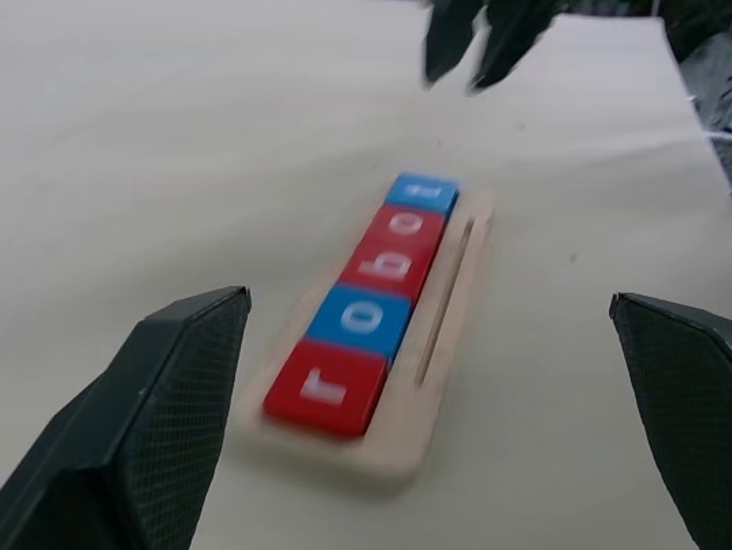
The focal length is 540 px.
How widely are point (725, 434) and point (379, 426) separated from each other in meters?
0.116

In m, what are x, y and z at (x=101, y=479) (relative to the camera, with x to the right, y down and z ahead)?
(-0.027, 0.021, 0.057)

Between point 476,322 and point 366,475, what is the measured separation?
3.48 inches

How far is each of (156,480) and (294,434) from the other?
0.112 metres

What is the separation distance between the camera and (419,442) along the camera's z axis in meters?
0.167

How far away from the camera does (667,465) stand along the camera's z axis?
80mm

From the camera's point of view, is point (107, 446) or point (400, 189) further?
point (400, 189)

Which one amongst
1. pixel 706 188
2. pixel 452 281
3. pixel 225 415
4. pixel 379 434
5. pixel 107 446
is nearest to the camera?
pixel 107 446

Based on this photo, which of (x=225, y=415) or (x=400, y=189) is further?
(x=400, y=189)

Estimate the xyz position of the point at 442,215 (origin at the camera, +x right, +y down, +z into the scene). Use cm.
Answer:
(3.7, -2.8, 25.6)

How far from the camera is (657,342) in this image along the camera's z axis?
0.273ft

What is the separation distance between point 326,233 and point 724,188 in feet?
0.818

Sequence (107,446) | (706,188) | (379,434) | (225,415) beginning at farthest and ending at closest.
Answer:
1. (706,188)
2. (379,434)
3. (225,415)
4. (107,446)

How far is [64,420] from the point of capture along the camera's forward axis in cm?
6.3

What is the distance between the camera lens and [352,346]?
18.8cm

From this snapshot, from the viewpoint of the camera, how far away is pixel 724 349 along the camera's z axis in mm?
68

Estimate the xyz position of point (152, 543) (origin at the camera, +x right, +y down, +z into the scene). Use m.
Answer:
(-0.025, 0.032, 0.065)

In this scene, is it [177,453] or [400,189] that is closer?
[177,453]

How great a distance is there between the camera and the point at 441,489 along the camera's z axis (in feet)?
0.535

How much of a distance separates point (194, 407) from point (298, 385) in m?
0.103

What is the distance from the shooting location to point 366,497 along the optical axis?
158 mm

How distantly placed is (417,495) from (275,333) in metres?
0.088

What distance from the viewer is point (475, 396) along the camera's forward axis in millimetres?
192
